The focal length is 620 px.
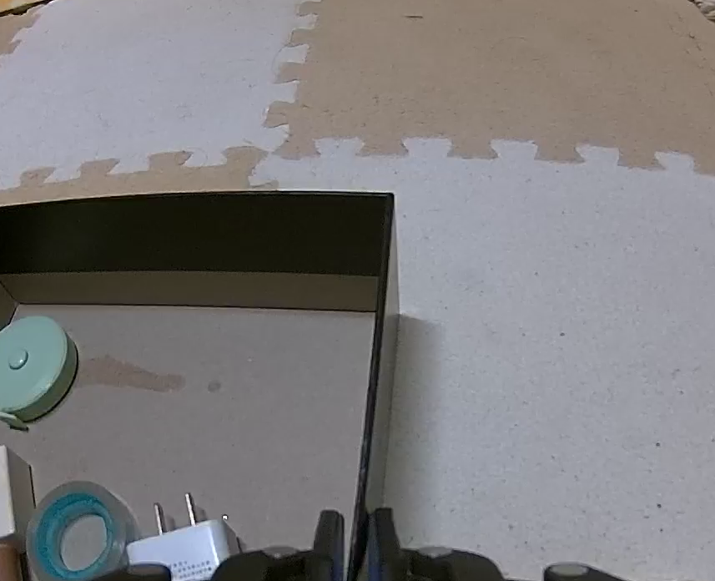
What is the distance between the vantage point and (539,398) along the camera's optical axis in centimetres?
23.2

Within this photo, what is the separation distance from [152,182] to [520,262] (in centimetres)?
20.2

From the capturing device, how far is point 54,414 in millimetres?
242

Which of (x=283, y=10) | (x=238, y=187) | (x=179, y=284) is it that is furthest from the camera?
(x=283, y=10)

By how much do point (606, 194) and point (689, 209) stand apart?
47 mm

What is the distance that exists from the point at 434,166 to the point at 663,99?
169 millimetres

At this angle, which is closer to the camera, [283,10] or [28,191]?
[28,191]

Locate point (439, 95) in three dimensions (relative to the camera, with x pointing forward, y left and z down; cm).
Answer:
(35.8, -4.8, -11.8)

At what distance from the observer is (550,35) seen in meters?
0.400

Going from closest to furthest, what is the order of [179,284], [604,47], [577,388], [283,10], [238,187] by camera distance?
[577,388], [179,284], [238,187], [604,47], [283,10]

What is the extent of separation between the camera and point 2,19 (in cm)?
54.0

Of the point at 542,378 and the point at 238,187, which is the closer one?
the point at 542,378

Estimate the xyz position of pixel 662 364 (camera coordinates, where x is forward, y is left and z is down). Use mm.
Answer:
(237, -128, 28)

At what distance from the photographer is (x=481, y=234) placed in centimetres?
28.6

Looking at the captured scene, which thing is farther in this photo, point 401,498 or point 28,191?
point 28,191

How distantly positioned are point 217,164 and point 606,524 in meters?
0.264

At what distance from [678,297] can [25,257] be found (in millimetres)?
297

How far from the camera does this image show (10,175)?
35.6 cm

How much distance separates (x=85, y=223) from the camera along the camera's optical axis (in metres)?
0.235

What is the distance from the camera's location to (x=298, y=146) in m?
0.336

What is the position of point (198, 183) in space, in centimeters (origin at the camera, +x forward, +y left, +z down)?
(32.5, 8.5, -5.9)

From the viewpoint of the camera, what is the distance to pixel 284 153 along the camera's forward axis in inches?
13.17

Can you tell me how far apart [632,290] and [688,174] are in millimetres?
101
